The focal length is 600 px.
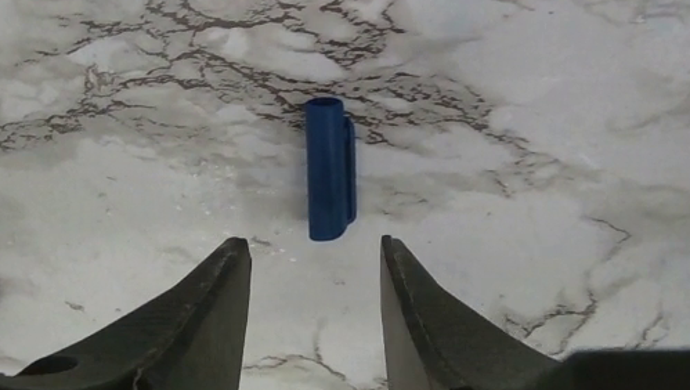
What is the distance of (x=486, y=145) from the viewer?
17.6cm

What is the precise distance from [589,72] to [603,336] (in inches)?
3.67

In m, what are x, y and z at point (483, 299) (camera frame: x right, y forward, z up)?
(0.046, 0.199, -0.034)

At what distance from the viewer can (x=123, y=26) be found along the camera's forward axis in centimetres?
16.3

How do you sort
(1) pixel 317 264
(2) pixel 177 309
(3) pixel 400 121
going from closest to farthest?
(2) pixel 177 309 < (3) pixel 400 121 < (1) pixel 317 264

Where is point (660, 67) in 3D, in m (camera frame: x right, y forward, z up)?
(0.088, 0.166, 0.036)

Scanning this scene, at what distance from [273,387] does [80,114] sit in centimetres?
11.4

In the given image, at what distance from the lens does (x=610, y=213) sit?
18.5 centimetres

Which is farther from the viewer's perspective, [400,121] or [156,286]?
[156,286]

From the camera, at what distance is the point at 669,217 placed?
186 mm

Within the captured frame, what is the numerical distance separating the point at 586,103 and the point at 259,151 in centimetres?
9.6

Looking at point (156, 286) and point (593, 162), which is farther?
point (156, 286)

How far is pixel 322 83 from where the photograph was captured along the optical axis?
16.9 cm

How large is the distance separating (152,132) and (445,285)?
104 millimetres

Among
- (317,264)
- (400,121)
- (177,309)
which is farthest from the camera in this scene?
(317,264)

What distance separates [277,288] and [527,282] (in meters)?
0.082

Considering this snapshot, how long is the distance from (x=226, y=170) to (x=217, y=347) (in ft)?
0.278

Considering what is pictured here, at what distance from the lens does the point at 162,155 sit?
7.03 inches

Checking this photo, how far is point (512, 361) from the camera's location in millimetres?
74

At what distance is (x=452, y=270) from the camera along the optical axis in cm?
19.5

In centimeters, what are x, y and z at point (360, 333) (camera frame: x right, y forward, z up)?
(0.5, 20.6, -4.7)

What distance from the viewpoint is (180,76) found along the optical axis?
168 mm
